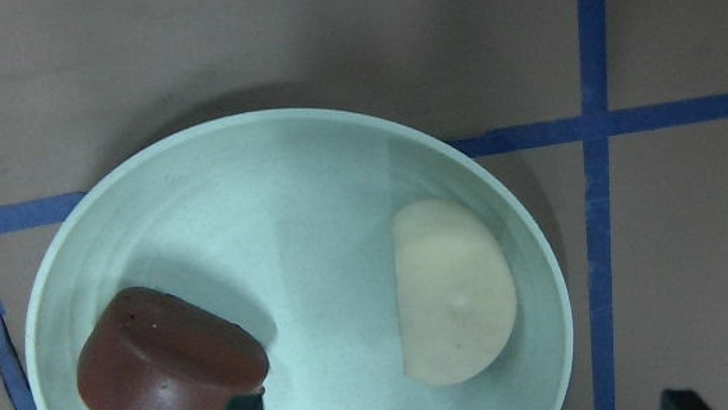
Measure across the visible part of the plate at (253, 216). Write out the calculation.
Real size ≈ 19.1 cm
Edges: (30, 309), (569, 309)
Size in the image = 569 - 30 = 539 px
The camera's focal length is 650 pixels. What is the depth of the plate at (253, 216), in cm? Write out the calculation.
Depth = focal length × real size / size in the image = 650 × 19.1 / 539 = 23.0 cm
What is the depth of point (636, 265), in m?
0.269
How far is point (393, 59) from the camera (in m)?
0.232
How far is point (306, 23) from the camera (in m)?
0.225
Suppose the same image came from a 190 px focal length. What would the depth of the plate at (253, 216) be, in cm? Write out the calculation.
Depth = focal length × real size / size in the image = 190 × 19.1 / 539 = 6.7 cm
